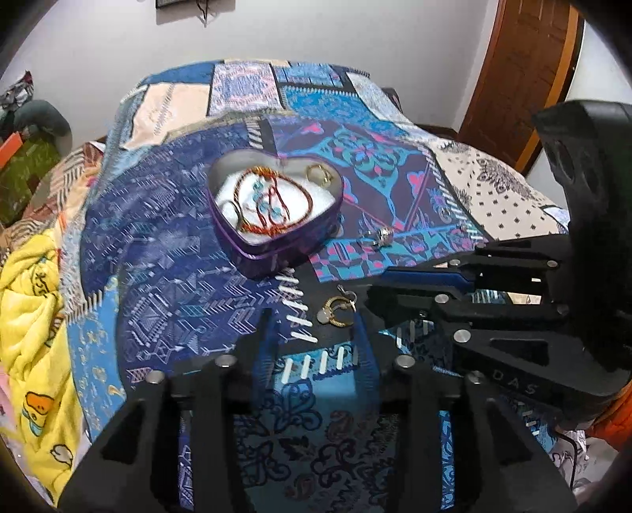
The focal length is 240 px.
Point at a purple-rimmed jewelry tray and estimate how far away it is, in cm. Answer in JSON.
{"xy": [255, 261], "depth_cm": 13.7}
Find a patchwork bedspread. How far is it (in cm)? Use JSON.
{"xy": [139, 246], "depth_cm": 14.5}
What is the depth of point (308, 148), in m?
0.225
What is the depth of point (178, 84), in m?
0.422
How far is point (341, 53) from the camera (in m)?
1.090
